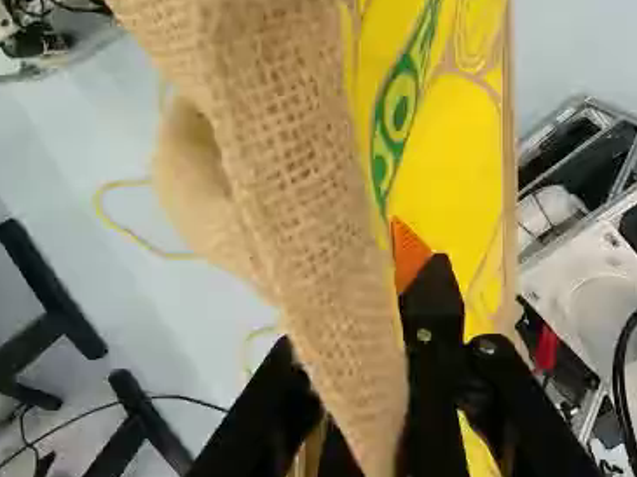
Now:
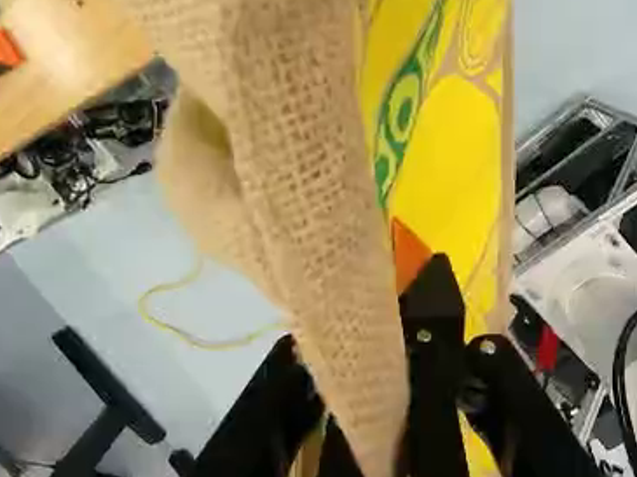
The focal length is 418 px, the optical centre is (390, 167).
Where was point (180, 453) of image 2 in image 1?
[121, 373]
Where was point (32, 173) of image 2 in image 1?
out of view
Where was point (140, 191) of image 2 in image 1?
[106, 68]
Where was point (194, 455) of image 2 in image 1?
[135, 376]
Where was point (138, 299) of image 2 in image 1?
[92, 193]
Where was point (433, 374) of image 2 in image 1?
on the gripper
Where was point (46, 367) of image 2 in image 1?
out of view
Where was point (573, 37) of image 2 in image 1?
out of view
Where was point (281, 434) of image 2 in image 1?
on the gripper
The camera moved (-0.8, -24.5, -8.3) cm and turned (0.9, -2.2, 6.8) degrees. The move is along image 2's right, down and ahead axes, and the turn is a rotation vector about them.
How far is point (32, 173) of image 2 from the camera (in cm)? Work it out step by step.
Same point in image 1: out of view, so can't triangulate
Depth ≈ 83.9 cm
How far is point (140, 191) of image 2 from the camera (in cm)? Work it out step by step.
Same point in image 1: (106, 68)
Lens distortion: small
With the camera's turn undone = (106, 68) rotated by (-0.9, 2.2, -6.8) degrees = (121, 110)
Shift in y = 110 − 191 = -81 px
Pixels from centre = 110 − 167 = -57 px
Depth = (focal length × move down − pixels from centre × move ahead) ÷ shift = (418 × (-24.5) − (-57) × (-8.3)) ÷ (-81) = (-10241 − 473.1) ÷ (-81) = -10714.1 ÷ (-81) = 132.3 cm
